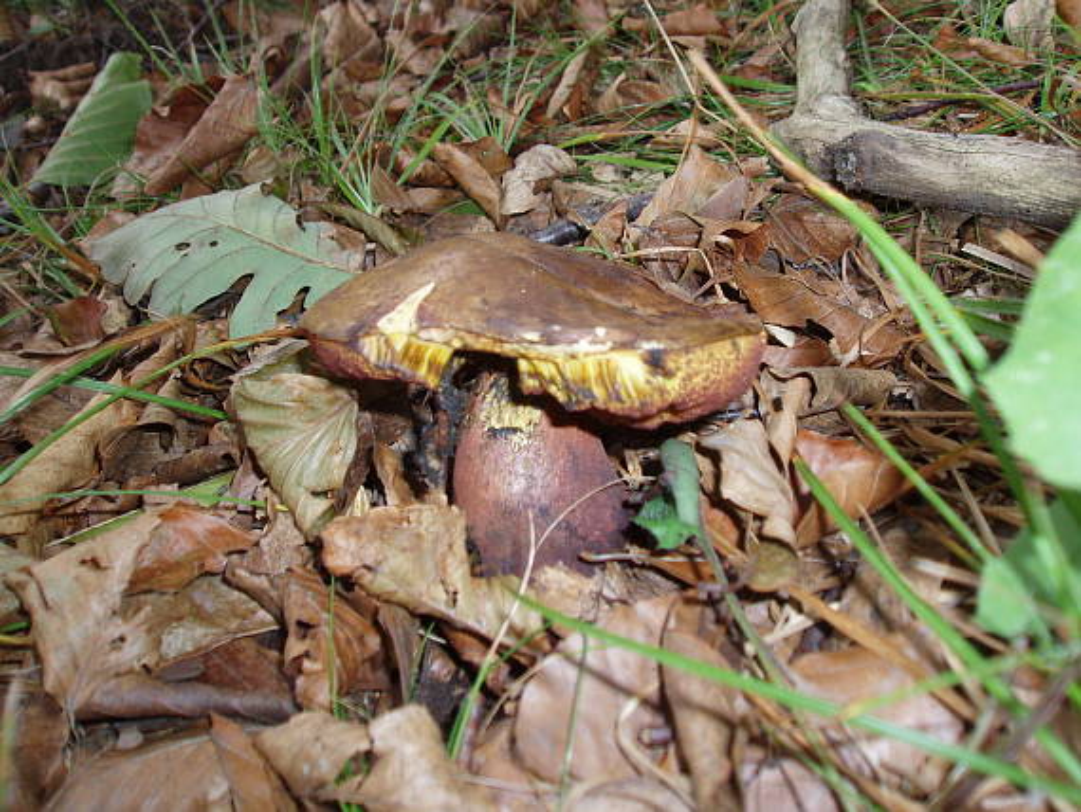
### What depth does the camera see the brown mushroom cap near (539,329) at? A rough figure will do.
Approx. 19 centimetres.

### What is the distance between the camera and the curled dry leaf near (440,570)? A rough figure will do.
Approx. 22 centimetres.

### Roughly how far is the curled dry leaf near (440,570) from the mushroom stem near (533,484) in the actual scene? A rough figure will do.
Approx. 3 centimetres.

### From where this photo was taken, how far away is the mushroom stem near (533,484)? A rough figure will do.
Approx. 23 centimetres.

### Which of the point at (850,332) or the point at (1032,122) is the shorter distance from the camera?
The point at (850,332).

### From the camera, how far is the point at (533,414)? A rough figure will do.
Approx. 23 centimetres.

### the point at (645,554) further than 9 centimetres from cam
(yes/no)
Yes.

